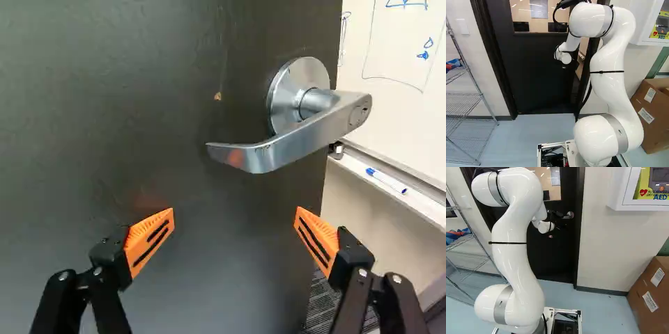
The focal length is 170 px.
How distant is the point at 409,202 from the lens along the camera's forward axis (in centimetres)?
42.8

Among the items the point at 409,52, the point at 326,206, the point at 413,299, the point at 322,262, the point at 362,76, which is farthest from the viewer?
the point at 326,206

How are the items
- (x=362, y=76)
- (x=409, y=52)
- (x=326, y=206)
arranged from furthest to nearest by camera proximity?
(x=326, y=206), (x=362, y=76), (x=409, y=52)

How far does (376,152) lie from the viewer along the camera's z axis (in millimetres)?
542

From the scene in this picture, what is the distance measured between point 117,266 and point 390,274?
0.176 m

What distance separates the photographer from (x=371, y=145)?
556 mm

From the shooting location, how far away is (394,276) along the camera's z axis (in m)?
0.100

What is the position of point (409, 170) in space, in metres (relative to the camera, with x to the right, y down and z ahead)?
(0.502, -0.011, 0.447)

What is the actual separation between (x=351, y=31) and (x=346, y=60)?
0.255 ft

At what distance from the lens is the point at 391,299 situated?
0.302 ft

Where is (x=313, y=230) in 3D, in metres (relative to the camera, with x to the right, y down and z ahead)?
(0.074, 0.050, 0.146)

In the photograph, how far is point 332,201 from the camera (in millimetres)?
906

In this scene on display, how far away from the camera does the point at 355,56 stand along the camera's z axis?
0.513m

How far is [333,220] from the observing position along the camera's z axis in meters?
0.925

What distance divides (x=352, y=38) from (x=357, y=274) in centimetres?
70.0

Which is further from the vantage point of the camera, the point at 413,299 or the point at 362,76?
the point at 362,76

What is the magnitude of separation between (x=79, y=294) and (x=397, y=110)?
70.8 centimetres

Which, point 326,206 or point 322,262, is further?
point 326,206

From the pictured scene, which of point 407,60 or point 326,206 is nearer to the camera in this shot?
point 407,60

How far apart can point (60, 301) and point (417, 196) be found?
2.242ft

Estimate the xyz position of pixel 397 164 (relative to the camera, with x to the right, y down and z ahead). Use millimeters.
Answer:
(489, -26, 474)

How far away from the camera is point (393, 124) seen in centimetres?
47.0

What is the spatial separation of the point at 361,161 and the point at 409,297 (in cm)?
62.1
